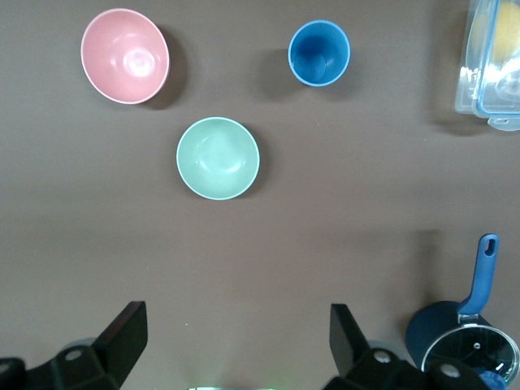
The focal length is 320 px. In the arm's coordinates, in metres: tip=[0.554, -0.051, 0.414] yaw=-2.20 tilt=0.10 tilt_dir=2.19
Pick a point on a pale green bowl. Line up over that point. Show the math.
Pale green bowl: at (218, 158)
Spot straight below the gripper: (261, 179)
Offset right in the image ≈ -0.075 m
Offset up in the image ≈ 0.040 m
Image right, in the arm's axes = (cos(yaw), sin(yaw)) = (cos(-2.20), sin(-2.20)) = (-0.589, -0.808)
Image up, in the arm's axes = (-sin(yaw), cos(yaw)) = (0.808, -0.589)
Move = offset right × image right + offset up × image up = -0.075 × (-0.589, -0.808) + 0.040 × (0.808, -0.589) = (0.076, 0.037) m
Goal = tip + move = (0.554, -0.051) + (0.076, 0.037) = (0.630, -0.014) m
Length of the move = √(0.076² + 0.037²) = 0.085 m
Already lined up (within 0.02 m)? 0.085 ≥ 0.02, so no
